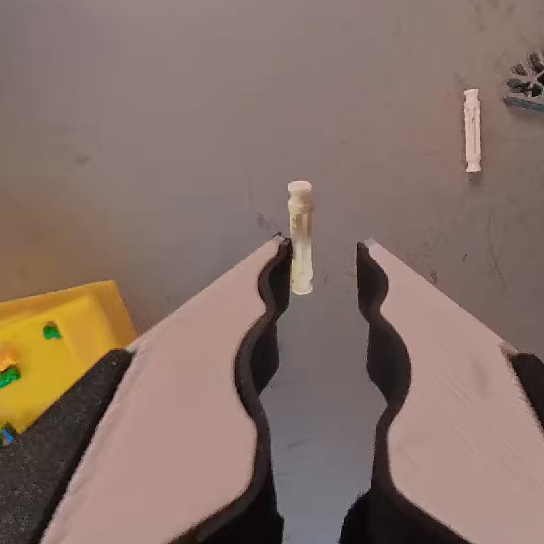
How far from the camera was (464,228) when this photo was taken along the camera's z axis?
0.765 ft

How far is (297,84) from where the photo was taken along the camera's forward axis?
229 mm

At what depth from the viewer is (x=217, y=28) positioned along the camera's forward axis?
227mm

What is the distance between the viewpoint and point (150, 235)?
0.778ft

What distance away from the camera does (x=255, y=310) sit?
10.8 cm

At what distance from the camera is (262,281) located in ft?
0.394
